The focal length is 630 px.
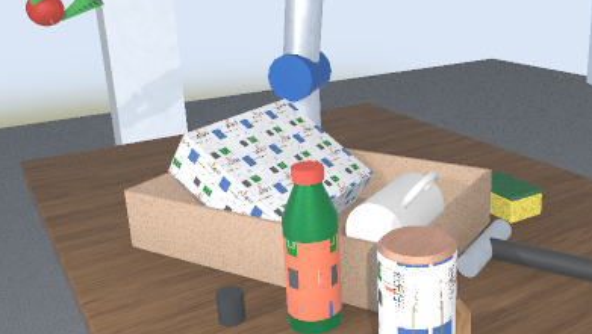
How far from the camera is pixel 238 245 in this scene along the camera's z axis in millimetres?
725

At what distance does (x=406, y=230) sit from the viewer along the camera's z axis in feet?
1.743

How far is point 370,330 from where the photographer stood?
610 mm

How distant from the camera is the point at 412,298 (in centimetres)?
49.3

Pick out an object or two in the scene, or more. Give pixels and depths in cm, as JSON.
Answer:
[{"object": "sponge", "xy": [514, 198], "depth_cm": 79.6}, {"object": "cap", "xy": [230, 306], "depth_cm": 63.2}, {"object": "can", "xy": [417, 306], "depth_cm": 49.5}, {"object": "box", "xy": [262, 160], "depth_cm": 79.1}]

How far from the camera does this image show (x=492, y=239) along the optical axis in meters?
0.713

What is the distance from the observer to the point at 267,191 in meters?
0.752

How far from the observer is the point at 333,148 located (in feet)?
2.875

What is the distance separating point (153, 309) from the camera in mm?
685

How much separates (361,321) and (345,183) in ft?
0.785

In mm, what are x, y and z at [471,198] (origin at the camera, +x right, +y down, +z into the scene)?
(212, 39, 741)

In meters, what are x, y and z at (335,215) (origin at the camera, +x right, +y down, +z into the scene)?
(0.038, 0.045, 0.590)
